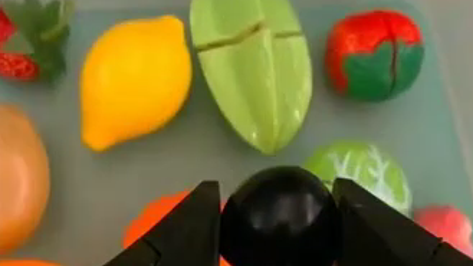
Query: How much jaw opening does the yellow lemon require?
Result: Roughly 4.5 centimetres.
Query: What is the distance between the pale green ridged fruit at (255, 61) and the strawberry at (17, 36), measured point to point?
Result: Close to 9.5 centimetres.
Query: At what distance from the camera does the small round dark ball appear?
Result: Estimated at 8.4 centimetres.
